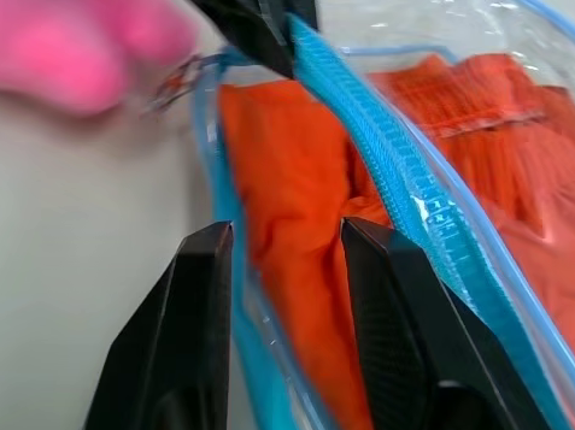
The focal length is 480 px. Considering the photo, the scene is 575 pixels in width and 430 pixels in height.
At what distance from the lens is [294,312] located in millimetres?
132

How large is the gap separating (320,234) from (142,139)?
0.299 ft

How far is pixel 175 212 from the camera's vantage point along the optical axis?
0.175 meters

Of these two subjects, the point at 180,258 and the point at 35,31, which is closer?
the point at 180,258

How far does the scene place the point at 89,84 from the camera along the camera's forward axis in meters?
0.164

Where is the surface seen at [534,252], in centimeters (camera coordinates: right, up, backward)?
(8.7, -1.3, -17.1)

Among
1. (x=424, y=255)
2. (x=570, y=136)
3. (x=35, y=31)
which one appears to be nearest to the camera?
(x=424, y=255)

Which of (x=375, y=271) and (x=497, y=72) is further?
(x=497, y=72)

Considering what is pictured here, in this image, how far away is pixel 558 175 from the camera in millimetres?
196

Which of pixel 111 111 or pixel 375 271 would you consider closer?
pixel 375 271

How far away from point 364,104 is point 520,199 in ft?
0.339

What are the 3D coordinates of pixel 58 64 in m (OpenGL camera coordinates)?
(-0.080, 0.053, -0.159)

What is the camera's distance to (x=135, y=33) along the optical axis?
7.16 inches

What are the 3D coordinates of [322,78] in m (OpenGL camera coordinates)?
(0.008, 0.033, -0.114)

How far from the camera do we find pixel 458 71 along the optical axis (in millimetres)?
222

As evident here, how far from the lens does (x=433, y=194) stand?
97 millimetres

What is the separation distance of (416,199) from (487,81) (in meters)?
0.146

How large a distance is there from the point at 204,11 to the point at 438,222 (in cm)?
8.4

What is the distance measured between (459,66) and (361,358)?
0.586 ft

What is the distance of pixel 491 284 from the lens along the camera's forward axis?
8.9cm

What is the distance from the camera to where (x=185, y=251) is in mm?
79

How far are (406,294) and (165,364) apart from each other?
34 millimetres

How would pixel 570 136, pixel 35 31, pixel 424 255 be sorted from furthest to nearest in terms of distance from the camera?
pixel 570 136
pixel 35 31
pixel 424 255
